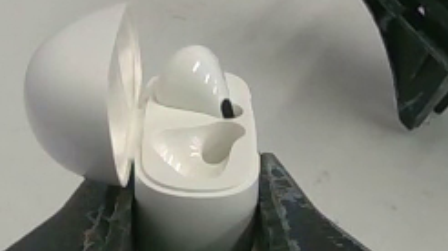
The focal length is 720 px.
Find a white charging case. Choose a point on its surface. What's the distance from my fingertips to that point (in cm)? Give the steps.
Where the fingertips would meet: pixel (197, 170), depth ~ 14.9 cm
White charging case: pixel (190, 166), depth ~ 11.9 cm
Ahead = object depth - fingertip depth = 11.9 - 14.9 = -3.0 cm
Right of the fingertips ~ -0.1 cm
Down from the fingertips ~ -0.4 cm
Straight-line distance = sqrt(ahead**2 + right**2 + down**2) = sqrt((-3.0)**2 + (-0.1)**2 + (-0.4)**2) = 3.0 cm
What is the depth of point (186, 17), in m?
0.62
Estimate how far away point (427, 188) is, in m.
0.48
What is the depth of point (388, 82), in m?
0.57
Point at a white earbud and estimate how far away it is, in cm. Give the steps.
Location: (193, 84)
Edge pixels: (163, 71), (227, 85)
Apparent span = sqrt((227 - 163)**2 + (85 - 71)**2) = 66 px
Actual span ~ 1.2 cm
Distance from the camera = focal length * actual span / apparent span = 720 * 1.2 / 66 = 13.1 cm
